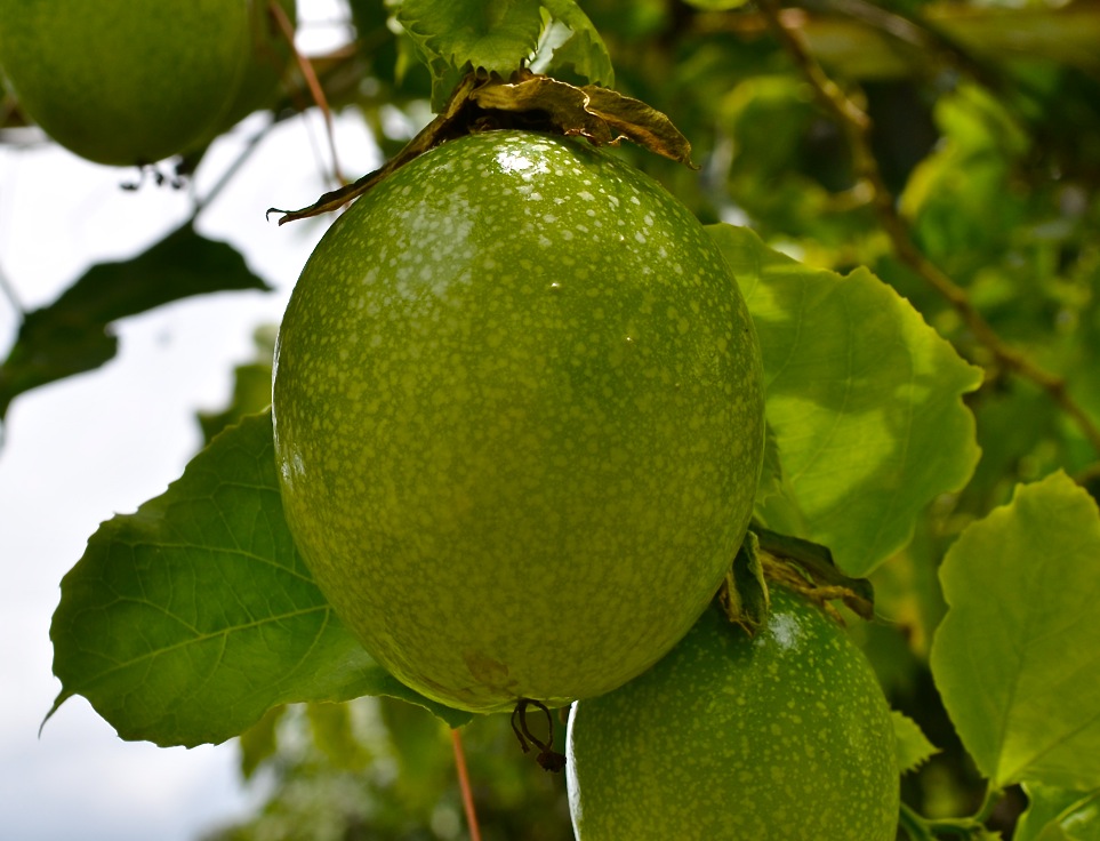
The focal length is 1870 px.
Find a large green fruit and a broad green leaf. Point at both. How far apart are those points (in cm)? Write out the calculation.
Large green fruit: at (515, 419), depth: about 22.1 cm
Broad green leaf: at (205, 609), depth: about 29.2 cm
Gap across the image: about 5.8 cm
Depth gap = 29.2 - 22.1 = 7.1 cm
Straight-line distance = sqrt(gap across the image^2 + depth gap^2) = sqrt(5.8^2 + 7.1^2) = 9.2 cm
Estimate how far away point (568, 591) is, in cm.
22.5
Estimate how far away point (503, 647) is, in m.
0.23
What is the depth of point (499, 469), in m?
0.22
